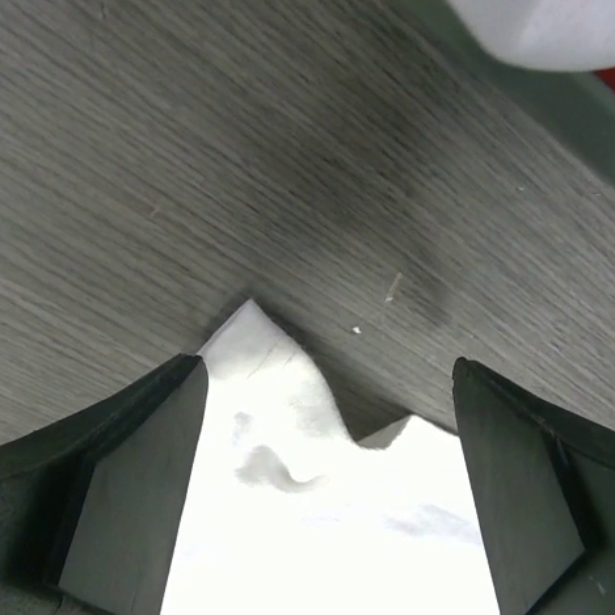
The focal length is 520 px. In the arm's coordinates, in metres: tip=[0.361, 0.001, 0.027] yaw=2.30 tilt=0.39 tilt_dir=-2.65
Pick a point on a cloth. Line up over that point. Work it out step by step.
Cloth: pixel (304, 519)
Going straight down, the gripper lands at: (324, 340)
Offset right in the picture ≈ -0.009 m
Offset up in the picture ≈ -0.085 m
Picture right, in the arm's axes = (cos(yaw), sin(yaw)) = (cos(2.30), sin(2.30)) = (-0.666, 0.746)
Picture up, in the arm's axes = (-sin(yaw), cos(yaw)) = (-0.746, -0.666)
Move = offset right · picture right + offset up · picture up = -0.009 · (-0.666, 0.746) + (-0.085) · (-0.746, -0.666) = (0.069, 0.050) m
New position = tip + move = (0.361, 0.001) + (0.069, 0.050) = (0.430, 0.051) m
Length of the move = √(0.069² + 0.050²) = 0.085 m
Already lined up (within 0.02 m)? 0.085 ≥ 0.02, so no
